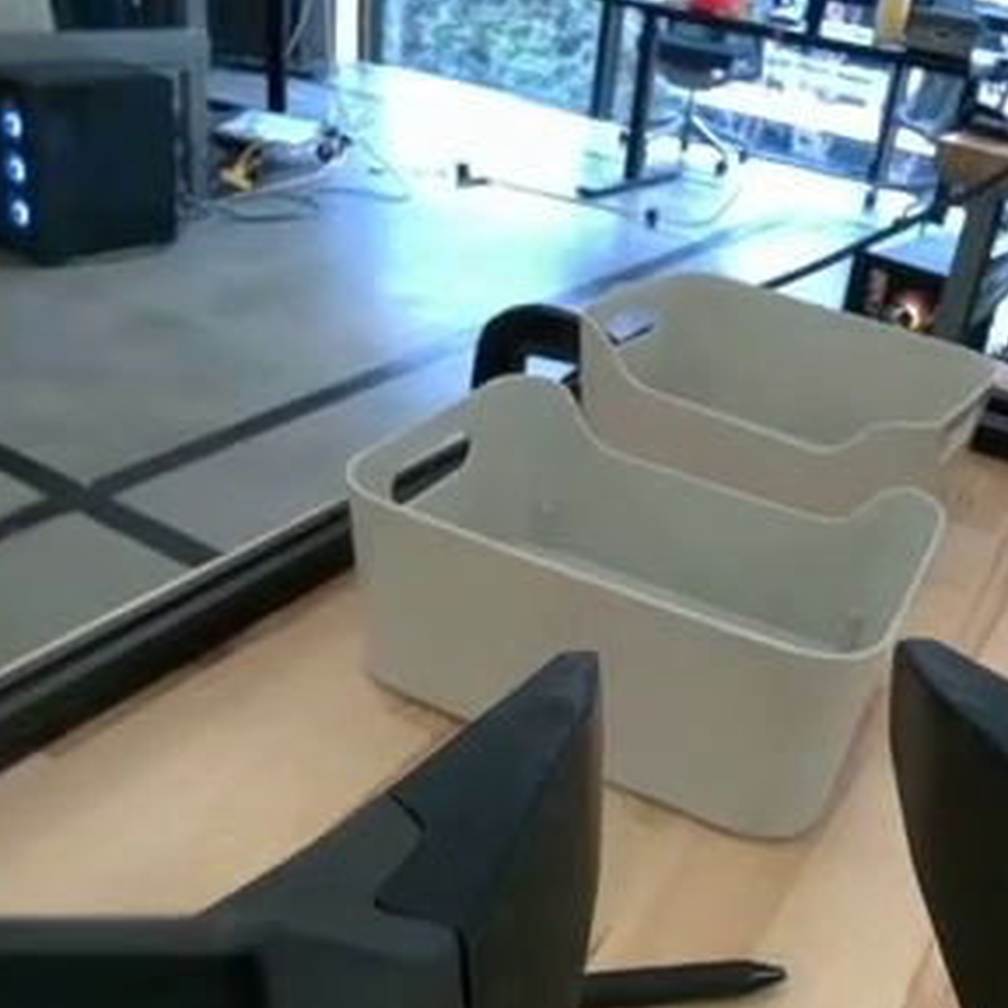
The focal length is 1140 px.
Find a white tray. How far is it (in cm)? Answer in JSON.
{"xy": [792, 400], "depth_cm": 63.4}
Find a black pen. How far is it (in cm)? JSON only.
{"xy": [684, 981], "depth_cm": 31.2}
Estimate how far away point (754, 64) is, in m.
4.09
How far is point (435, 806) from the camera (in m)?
0.07
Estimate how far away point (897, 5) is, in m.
3.58
